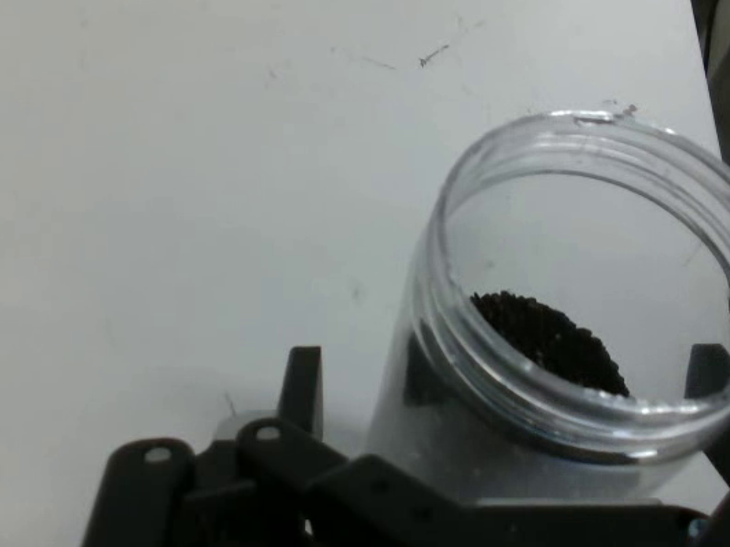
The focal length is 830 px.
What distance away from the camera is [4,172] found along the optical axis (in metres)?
0.357

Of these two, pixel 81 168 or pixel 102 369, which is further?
pixel 81 168

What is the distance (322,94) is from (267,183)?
6.1cm

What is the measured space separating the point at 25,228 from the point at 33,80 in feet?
0.279

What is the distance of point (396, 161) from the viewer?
378 millimetres

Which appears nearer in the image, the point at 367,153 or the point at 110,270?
the point at 110,270

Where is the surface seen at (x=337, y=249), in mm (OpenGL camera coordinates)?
(-12, 10, -348)

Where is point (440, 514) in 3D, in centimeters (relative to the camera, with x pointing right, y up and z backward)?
(1.0, -3.1, -10.8)

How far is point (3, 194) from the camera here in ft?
1.150

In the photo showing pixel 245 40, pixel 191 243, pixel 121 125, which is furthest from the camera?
pixel 245 40

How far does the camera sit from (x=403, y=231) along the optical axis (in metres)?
0.356

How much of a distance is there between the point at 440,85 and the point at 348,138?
0.058 m

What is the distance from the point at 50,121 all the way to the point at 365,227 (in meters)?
0.149

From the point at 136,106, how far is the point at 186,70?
0.032 metres

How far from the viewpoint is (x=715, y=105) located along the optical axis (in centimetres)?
119.1

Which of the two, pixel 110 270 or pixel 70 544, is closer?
pixel 70 544

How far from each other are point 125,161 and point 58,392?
111mm

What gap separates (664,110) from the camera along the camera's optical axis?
1.345 ft

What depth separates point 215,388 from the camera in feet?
1.016

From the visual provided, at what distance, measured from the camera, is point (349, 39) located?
0.420m

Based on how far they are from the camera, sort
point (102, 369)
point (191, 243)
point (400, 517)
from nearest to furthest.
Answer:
point (400, 517), point (102, 369), point (191, 243)

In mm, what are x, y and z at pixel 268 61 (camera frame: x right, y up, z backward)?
(-47, 103, -406)

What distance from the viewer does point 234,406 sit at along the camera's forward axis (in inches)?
12.05
